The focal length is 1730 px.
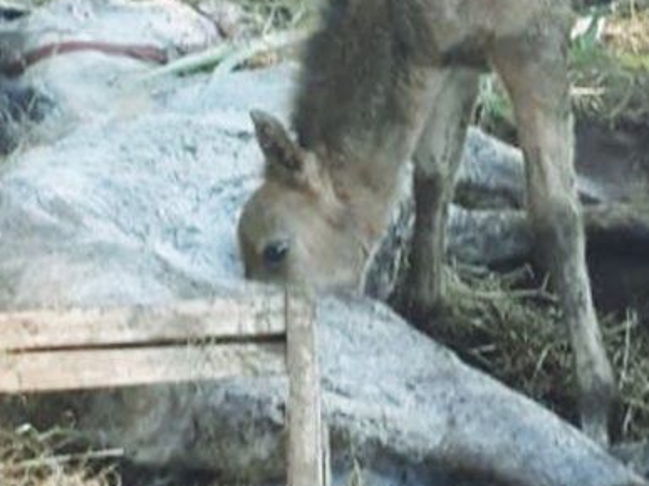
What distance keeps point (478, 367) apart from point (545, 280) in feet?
2.05

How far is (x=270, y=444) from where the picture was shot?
4195 millimetres

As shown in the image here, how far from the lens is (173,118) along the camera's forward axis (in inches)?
227

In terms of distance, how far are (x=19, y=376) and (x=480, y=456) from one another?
1.25 meters

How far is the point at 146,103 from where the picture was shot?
244 inches

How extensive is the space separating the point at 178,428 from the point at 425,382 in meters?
0.65

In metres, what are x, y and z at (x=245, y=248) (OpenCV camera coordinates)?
(-0.23, 0.02, 5.01)

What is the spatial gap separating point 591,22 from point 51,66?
89.3 inches

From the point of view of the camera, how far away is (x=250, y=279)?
498 cm

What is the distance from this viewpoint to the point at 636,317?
567cm

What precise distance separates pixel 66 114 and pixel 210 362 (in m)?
2.63

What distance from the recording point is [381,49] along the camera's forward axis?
499 centimetres

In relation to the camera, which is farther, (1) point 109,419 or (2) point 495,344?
(2) point 495,344

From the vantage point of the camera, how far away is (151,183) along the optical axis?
5277mm

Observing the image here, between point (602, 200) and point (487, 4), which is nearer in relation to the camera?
point (487, 4)

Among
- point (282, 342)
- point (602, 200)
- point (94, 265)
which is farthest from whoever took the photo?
point (602, 200)

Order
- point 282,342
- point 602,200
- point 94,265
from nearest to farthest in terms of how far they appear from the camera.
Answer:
point 282,342 < point 94,265 < point 602,200

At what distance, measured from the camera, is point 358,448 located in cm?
426

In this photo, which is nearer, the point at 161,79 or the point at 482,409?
the point at 482,409

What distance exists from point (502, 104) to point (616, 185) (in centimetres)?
64

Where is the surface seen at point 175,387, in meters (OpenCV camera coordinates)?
(-0.36, 0.35, 4.25)

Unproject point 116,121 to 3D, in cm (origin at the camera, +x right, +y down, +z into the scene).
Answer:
(-69, -41, 582)

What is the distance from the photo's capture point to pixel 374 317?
477 centimetres
